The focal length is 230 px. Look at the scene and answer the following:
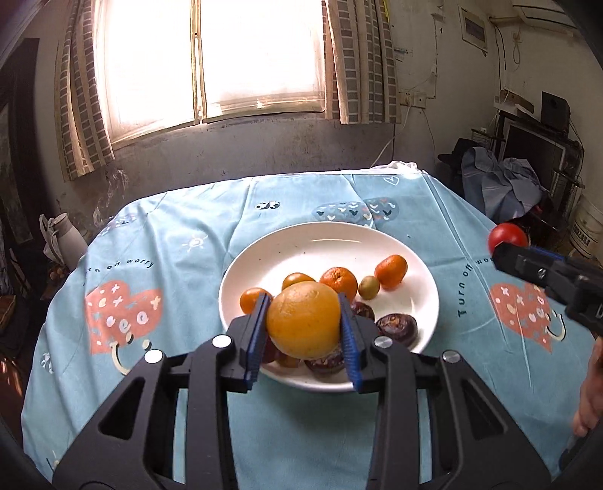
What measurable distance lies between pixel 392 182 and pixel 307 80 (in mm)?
666

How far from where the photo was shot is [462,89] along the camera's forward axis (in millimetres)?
872

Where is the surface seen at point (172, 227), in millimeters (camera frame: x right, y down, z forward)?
(-257, -25, 411)

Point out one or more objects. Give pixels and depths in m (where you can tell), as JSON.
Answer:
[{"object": "white jug", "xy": [62, 236]}, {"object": "bright window", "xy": [234, 57]}, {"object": "white plate", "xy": [328, 241], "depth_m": 0.347}, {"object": "tomato", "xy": [507, 236]}, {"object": "light blue printed cloth", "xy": [189, 264], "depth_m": 0.316}]

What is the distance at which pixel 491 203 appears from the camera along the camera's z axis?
2.369 feet

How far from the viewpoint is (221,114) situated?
0.831 meters

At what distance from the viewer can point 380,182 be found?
0.542m

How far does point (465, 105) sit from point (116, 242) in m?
1.652

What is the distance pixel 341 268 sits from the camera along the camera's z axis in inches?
10.27

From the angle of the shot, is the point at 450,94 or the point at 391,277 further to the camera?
the point at 450,94

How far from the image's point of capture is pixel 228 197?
0.514 meters

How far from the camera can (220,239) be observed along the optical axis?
1.173 feet

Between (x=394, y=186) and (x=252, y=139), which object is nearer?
(x=394, y=186)

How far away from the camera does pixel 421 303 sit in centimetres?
24.0

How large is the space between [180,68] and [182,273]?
3.111ft

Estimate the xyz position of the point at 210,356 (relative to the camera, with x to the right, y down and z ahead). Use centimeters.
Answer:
(-3.0, 3.9, 6.6)

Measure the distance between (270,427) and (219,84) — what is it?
108.5 centimetres

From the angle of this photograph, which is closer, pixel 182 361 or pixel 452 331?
pixel 182 361
